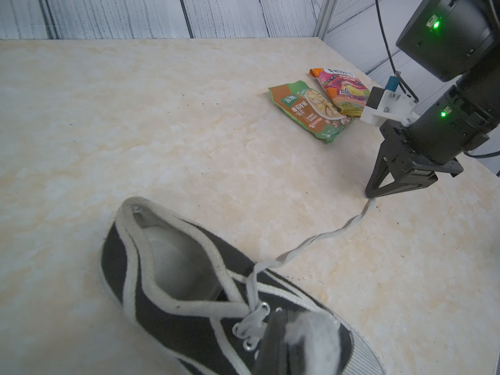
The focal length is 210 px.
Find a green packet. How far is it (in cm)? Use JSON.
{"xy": [301, 100], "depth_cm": 38.9}
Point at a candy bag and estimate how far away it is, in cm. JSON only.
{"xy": [347, 91], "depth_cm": 43.1}
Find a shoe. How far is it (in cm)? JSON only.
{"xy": [209, 317], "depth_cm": 11.1}
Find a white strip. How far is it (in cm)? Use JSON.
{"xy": [228, 350], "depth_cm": 11.1}
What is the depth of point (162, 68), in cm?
34.7
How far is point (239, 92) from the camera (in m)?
0.371
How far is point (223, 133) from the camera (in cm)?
30.5
